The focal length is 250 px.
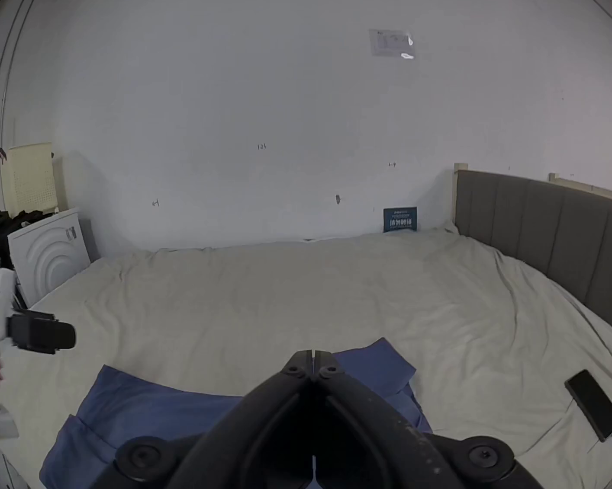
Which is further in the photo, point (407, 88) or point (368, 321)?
point (407, 88)

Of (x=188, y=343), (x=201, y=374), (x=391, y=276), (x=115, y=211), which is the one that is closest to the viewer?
(x=201, y=374)

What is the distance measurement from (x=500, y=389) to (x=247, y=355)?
0.474 meters

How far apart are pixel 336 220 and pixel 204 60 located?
42.24 inches

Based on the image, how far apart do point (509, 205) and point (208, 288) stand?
1031 millimetres

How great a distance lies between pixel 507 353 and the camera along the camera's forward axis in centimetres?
33.2

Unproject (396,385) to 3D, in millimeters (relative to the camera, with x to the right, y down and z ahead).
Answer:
(141, 225, 330)

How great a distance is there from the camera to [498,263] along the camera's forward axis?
615 mm

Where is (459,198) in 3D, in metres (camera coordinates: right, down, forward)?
(0.706, -0.218, 0.981)

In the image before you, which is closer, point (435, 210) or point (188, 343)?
point (188, 343)

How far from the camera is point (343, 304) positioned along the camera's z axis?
59.6cm

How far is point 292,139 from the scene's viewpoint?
1069 mm

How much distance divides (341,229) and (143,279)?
0.913 meters

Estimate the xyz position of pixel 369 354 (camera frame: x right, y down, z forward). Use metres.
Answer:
(0.116, 0.205, 0.416)

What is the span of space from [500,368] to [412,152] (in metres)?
1.017

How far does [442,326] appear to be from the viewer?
17.86 inches

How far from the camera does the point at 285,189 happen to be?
114.3 centimetres

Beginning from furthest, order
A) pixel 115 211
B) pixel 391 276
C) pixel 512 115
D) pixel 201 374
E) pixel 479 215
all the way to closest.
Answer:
pixel 115 211
pixel 512 115
pixel 479 215
pixel 391 276
pixel 201 374

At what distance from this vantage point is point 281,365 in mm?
420

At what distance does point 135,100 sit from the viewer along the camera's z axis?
1001mm

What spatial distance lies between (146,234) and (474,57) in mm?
2090

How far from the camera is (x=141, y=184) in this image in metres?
1.154

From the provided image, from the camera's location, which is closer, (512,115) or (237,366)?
(237,366)
